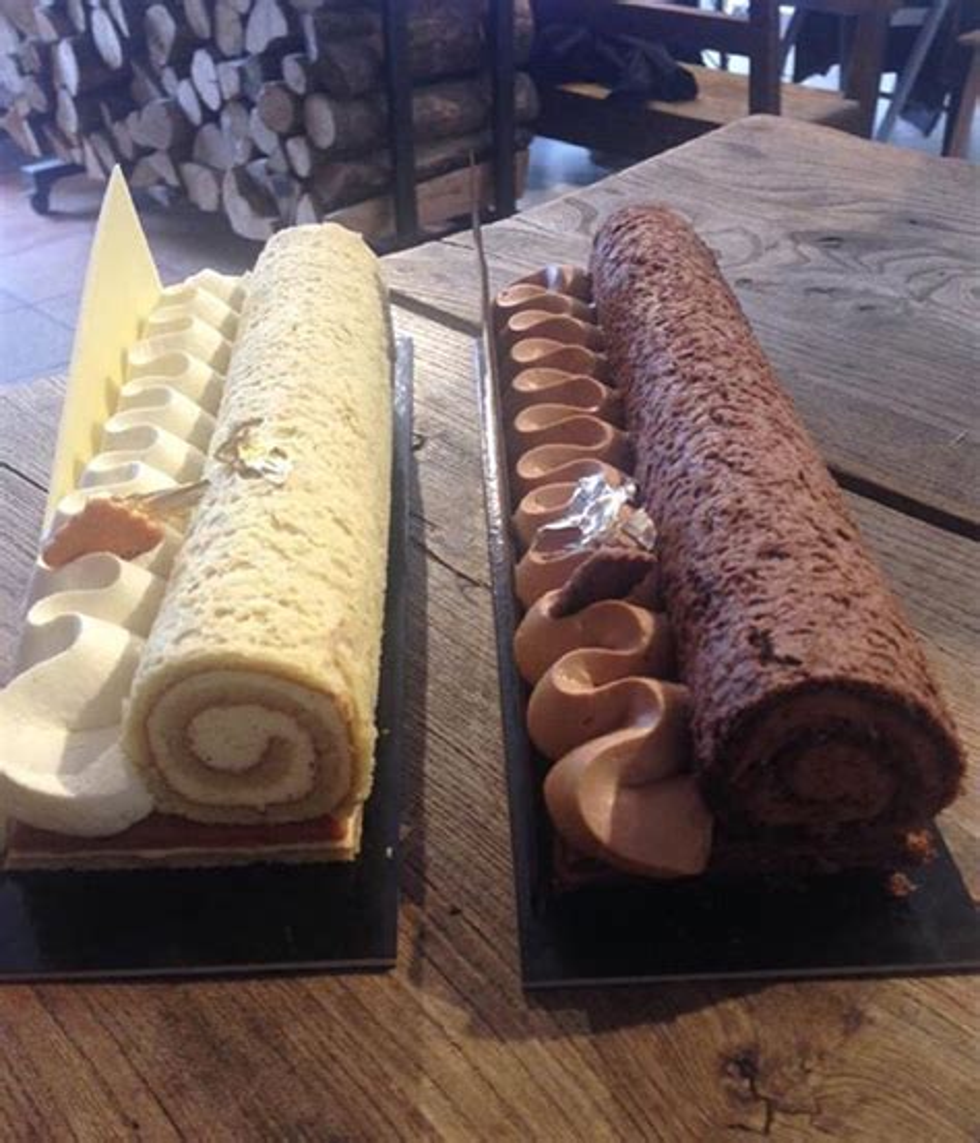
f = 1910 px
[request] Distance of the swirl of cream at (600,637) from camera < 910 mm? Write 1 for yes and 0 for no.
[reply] 1
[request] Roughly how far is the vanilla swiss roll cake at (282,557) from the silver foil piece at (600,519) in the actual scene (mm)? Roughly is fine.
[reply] 89 mm.
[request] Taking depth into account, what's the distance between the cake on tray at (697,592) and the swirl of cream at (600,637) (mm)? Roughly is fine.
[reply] 30 mm.
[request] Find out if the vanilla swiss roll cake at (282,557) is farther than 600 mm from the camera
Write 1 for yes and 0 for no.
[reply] 0
